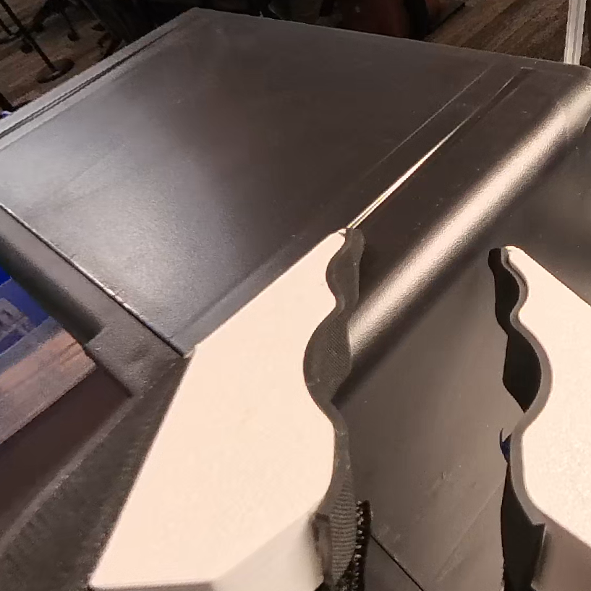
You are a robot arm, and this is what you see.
does the camera sit more than 0.097 meters from the cabinet at pixel x=229, y=170 -> yes
Can you estimate how far the cabinet at pixel x=229, y=170 is from pixel x=216, y=215? Answer in a sentence. -> They're about 0.024 meters apart.
What's the range from the camera to pixel x=216, y=215? Answer in a sentence. -> The camera is 0.192 meters from pixel x=216, y=215.
Which has more distance from the camera: pixel x=115, y=588 or pixel x=22, y=492? Answer in a sentence. -> Pixel x=22, y=492 is the more distant one.
Between pixel x=425, y=194 and pixel x=223, y=149, what's closest to the camera? Answer in a sentence. -> Pixel x=425, y=194 is closer.
In this image, which is closer: pixel x=41, y=63 or pixel x=587, y=537? Answer in a sentence. -> Pixel x=587, y=537 is in front.
